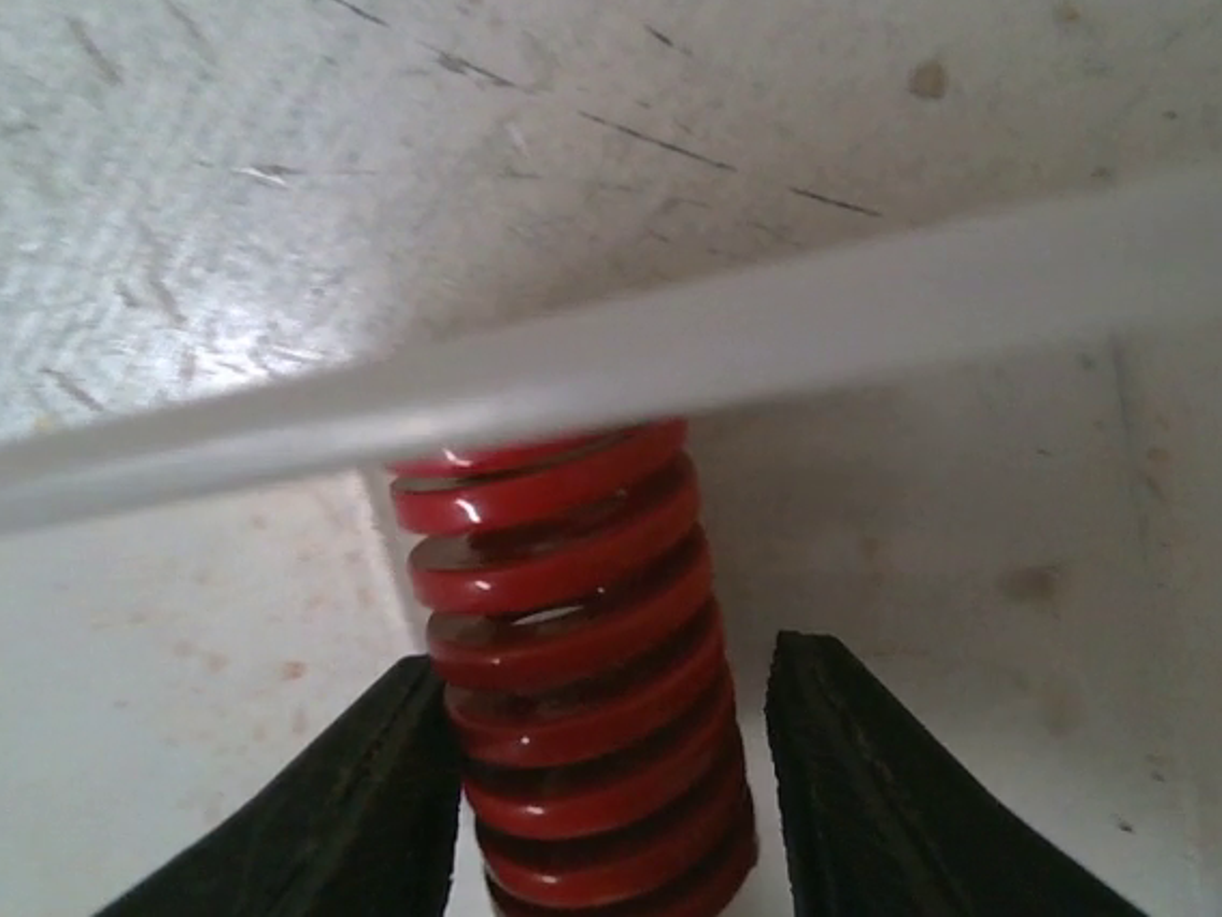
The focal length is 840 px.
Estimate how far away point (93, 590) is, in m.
0.120
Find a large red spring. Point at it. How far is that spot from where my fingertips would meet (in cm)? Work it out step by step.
Where the fingertips would meet: pixel (604, 685), depth ≈ 9.6 cm
Large red spring: pixel (562, 567), depth ≈ 7.7 cm
Forward = object depth - fingertip depth = 7.7 - 9.6 = -1.9 cm
Right of the fingertips ≈ -0.4 cm
Down from the fingertips ≈ -1.7 cm
Total distance = √(forward² + right² + down²) = √((-1.9)² + (-0.4)² + (-1.7)²) = 2.6 cm
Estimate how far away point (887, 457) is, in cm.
9.0
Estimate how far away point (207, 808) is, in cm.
12.6
